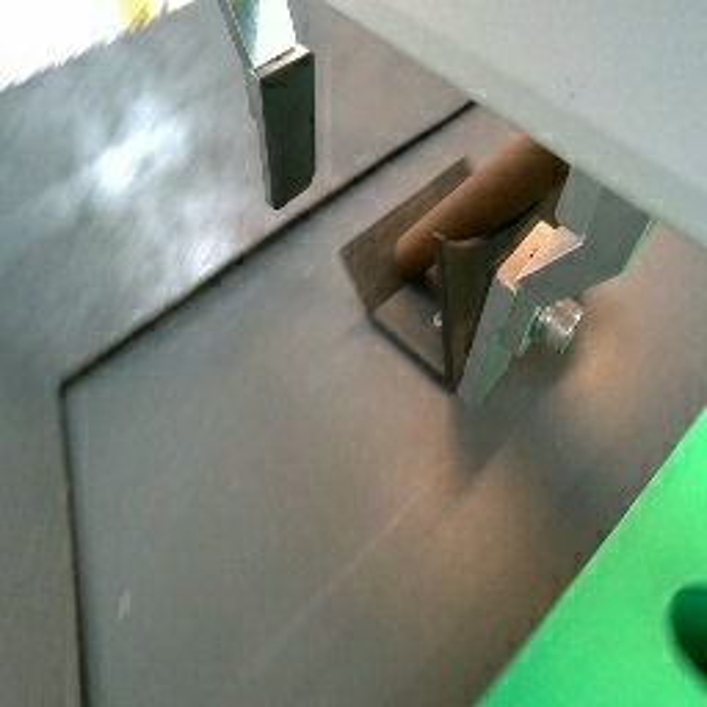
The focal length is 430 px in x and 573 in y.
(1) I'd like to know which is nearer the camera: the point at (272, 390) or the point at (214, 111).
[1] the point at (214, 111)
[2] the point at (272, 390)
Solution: [2] the point at (272, 390)
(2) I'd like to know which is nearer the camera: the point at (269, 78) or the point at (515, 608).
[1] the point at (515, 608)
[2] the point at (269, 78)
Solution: [2] the point at (269, 78)
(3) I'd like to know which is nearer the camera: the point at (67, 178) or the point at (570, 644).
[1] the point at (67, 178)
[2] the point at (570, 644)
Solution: [2] the point at (570, 644)
